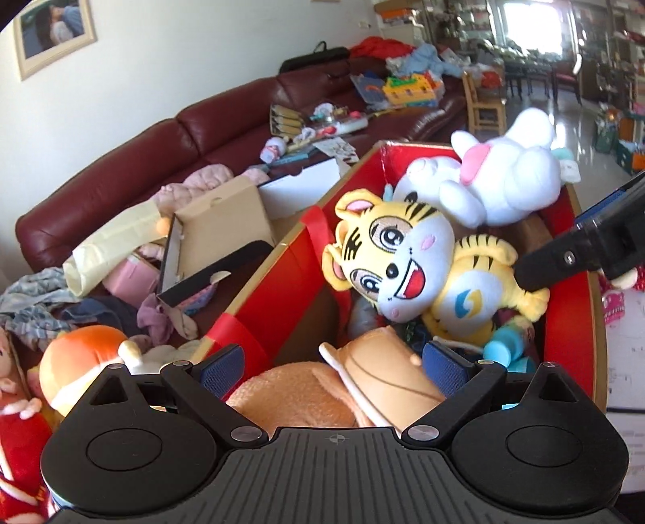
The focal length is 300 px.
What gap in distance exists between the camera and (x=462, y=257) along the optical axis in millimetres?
237

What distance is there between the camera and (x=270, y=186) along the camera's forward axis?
0.75 meters

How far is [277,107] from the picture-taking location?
149.0 cm

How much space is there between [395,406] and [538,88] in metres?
5.26

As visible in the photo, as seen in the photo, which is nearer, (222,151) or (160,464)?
(160,464)

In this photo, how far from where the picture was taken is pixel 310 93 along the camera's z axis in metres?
1.68

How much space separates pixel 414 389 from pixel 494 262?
0.444 feet

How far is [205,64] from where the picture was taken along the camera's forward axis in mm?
1301

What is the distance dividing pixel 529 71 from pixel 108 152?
518.2 cm

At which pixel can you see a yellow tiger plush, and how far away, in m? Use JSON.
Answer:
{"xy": [403, 258], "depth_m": 0.237}

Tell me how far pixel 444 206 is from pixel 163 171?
1.27 meters

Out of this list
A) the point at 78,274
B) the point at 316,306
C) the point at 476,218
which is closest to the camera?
the point at 476,218

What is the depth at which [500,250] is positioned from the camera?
0.23m

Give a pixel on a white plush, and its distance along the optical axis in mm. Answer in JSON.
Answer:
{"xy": [503, 181], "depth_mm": 237}

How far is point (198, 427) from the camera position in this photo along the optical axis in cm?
6.0

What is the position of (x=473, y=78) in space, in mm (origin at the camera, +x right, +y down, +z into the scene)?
(1289, -1831, 2173)

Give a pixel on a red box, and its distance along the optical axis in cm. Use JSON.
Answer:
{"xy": [281, 290], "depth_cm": 27.5}

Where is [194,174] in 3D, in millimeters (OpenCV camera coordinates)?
(-590, -412, 1107)

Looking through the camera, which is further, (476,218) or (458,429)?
(476,218)

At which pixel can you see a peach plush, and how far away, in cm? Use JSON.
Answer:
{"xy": [322, 387], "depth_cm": 17.9}

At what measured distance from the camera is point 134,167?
100.5 cm
